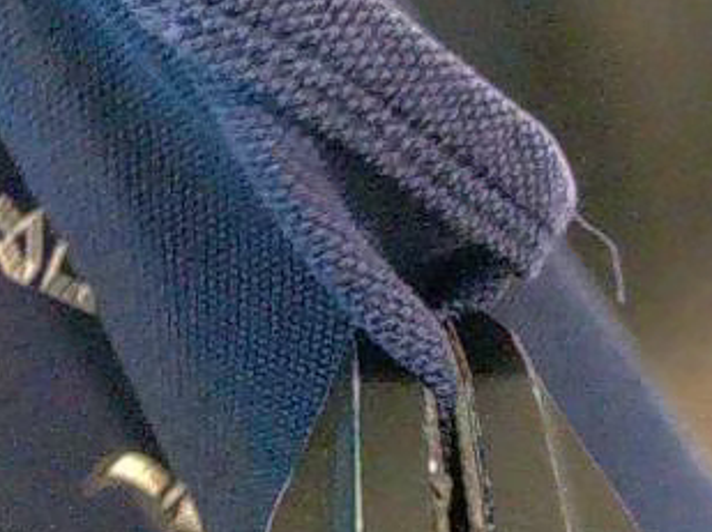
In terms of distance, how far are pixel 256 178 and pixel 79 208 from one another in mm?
33

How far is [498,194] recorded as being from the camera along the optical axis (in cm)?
9.5

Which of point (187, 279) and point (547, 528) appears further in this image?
point (187, 279)

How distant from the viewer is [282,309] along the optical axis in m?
0.10

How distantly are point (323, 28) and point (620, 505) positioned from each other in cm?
4.9

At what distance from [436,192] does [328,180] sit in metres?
0.01

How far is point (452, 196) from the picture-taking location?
9.4 cm

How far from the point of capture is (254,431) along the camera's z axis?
111mm

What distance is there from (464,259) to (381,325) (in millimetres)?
15

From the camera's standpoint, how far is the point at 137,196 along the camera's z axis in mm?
108

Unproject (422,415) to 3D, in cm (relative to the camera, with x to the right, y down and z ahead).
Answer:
(0.6, 1.3, 8.3)

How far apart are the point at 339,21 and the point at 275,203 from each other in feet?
0.06

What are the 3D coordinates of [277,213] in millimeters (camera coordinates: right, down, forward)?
(-8, -5, 90)

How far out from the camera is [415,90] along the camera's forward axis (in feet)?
0.29

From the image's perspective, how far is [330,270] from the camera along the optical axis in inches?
3.44

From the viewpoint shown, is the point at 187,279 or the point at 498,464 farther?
the point at 187,279

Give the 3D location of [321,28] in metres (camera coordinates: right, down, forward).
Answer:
(-0.003, -0.022, 0.086)

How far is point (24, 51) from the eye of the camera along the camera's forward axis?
10.5 cm

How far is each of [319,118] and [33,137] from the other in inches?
1.64

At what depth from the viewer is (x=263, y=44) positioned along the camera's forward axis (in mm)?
85

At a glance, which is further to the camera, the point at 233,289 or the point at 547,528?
the point at 233,289
